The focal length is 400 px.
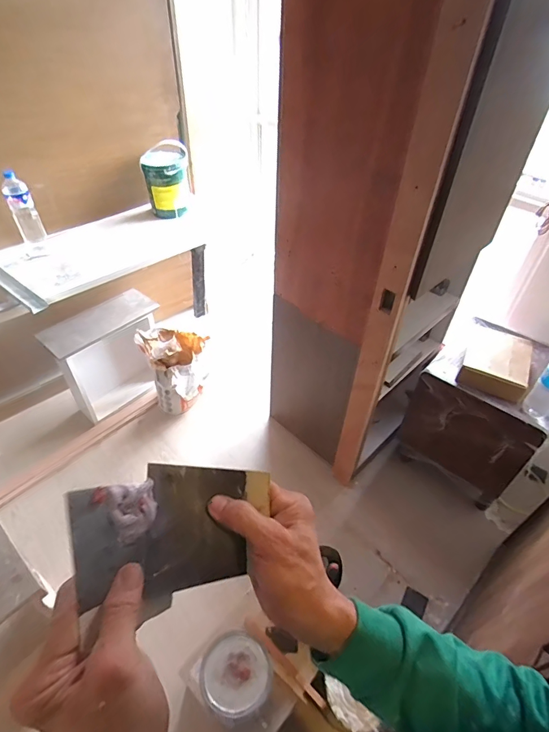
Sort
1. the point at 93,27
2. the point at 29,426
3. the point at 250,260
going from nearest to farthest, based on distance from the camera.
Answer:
the point at 93,27 < the point at 29,426 < the point at 250,260

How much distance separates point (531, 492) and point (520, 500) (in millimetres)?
66

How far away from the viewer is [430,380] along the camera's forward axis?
150.8 centimetres

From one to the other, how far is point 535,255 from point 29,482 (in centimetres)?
234.3

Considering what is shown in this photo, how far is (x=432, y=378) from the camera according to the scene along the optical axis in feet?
4.93

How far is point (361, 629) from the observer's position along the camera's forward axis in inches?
12.11

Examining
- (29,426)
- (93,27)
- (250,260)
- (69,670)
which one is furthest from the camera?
(250,260)

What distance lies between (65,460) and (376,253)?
159.5cm

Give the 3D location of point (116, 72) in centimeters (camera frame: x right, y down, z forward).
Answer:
(-58.9, -109.2, 150.1)

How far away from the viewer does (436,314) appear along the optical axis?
1.57 m

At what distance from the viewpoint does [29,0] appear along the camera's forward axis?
4.047 feet

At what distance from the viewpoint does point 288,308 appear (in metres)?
1.48

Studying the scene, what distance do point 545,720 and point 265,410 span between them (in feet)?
5.53

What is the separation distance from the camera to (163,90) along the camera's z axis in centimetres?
162.3

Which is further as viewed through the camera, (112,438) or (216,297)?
(216,297)

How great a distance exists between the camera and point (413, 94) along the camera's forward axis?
78.4 centimetres

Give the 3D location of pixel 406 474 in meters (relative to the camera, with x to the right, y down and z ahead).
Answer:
(0.563, 0.462, 1.724)

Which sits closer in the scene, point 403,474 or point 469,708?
point 469,708

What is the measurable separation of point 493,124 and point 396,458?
1284mm

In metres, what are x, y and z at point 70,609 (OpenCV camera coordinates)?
(-0.130, 0.155, 0.257)

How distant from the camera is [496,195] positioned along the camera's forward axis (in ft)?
3.64

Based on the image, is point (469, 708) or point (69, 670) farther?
point (469, 708)

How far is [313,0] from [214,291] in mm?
1541
